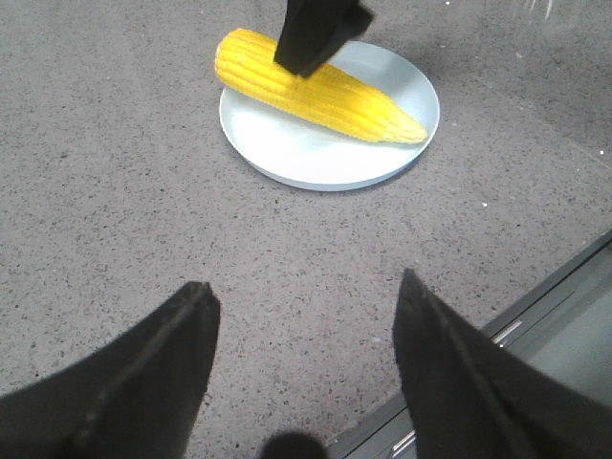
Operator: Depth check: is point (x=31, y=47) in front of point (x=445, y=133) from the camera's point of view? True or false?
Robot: false
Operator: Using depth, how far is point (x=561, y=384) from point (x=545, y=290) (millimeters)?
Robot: 263 millimeters
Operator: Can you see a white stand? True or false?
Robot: false
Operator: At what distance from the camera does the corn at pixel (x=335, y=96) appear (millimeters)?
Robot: 362 millimeters
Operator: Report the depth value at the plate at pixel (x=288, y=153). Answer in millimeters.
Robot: 378 millimeters
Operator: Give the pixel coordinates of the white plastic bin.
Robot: I can't find the white plastic bin in this picture.
